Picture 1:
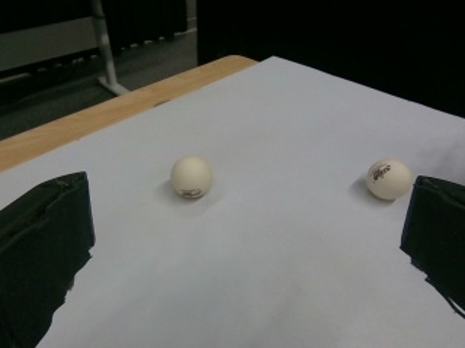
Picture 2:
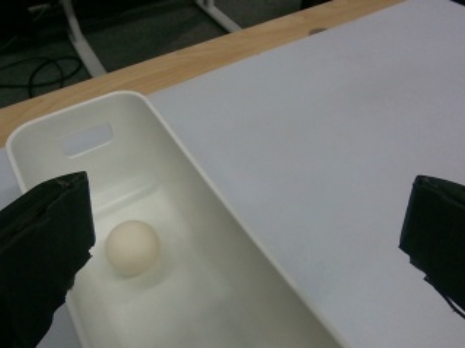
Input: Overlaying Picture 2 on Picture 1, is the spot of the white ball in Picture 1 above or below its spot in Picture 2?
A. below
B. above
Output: B
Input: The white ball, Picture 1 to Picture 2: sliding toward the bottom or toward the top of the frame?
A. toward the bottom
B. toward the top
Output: A
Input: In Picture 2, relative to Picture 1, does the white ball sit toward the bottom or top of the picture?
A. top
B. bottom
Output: B
